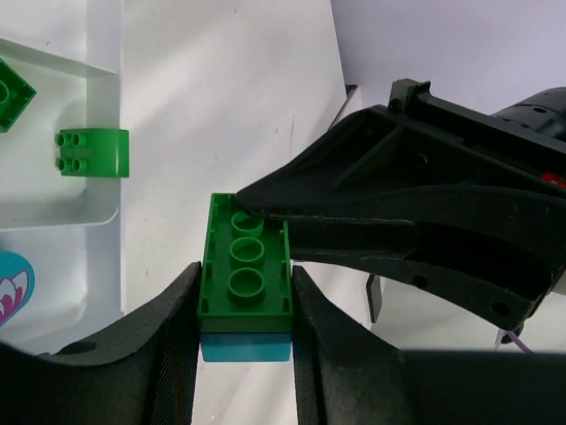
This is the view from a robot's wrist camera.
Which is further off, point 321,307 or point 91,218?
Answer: Point 91,218
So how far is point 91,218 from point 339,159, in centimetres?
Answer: 18.4 centimetres
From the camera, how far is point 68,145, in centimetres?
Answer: 26.2 centimetres
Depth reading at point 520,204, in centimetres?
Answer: 14.1 centimetres
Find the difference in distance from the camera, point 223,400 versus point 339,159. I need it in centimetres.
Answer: 29.6 centimetres
